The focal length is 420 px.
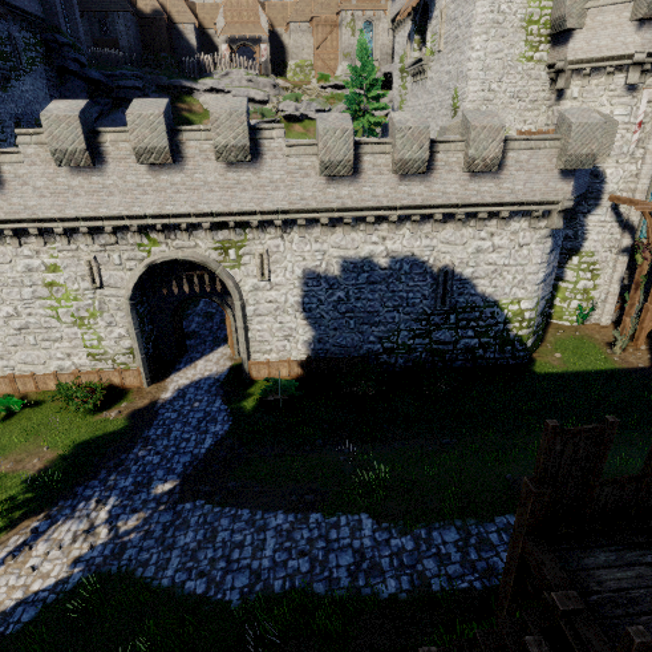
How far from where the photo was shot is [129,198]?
1702cm

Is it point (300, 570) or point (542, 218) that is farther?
point (542, 218)

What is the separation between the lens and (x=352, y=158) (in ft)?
54.5

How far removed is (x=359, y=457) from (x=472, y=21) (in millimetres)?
23318

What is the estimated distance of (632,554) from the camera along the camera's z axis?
6.98 meters

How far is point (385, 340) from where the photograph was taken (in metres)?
21.3

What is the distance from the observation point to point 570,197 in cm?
1847

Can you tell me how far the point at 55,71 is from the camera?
37.0 metres

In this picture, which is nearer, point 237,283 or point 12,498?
point 12,498

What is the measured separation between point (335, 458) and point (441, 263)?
10.2m

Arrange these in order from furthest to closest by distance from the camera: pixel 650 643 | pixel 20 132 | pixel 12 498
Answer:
pixel 20 132 → pixel 12 498 → pixel 650 643

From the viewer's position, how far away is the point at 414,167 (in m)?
17.1

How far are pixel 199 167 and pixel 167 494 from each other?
40.3 ft

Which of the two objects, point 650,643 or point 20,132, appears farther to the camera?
point 20,132

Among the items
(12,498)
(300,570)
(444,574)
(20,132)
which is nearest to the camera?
(444,574)

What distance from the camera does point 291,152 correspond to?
1677 centimetres

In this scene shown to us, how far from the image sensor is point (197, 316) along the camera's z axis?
1104 inches

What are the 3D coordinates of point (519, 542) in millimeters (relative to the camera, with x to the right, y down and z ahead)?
(3324, 3711, 7337)

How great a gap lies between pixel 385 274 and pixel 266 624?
46.7 ft

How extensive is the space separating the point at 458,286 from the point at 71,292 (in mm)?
17813

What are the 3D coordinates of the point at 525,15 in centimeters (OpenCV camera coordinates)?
(1051, -1640, 2226)

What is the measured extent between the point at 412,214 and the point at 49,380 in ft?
61.5

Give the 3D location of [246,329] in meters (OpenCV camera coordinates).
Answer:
(-3.80, 0.19, 20.25)
